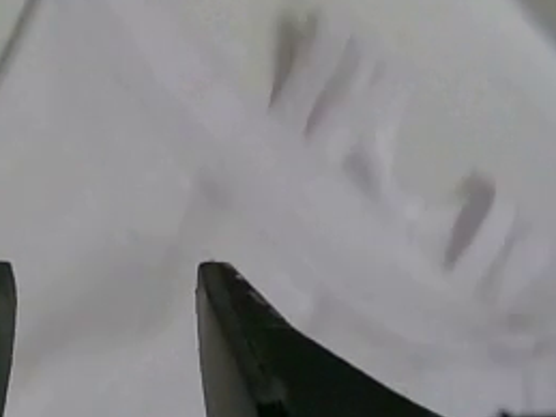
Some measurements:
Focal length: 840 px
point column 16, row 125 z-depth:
24.8 cm.
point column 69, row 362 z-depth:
25.5 cm.
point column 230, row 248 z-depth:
30.5 cm.
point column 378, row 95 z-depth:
37.4 cm.
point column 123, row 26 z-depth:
28.1 cm.
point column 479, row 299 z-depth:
41.0 cm.
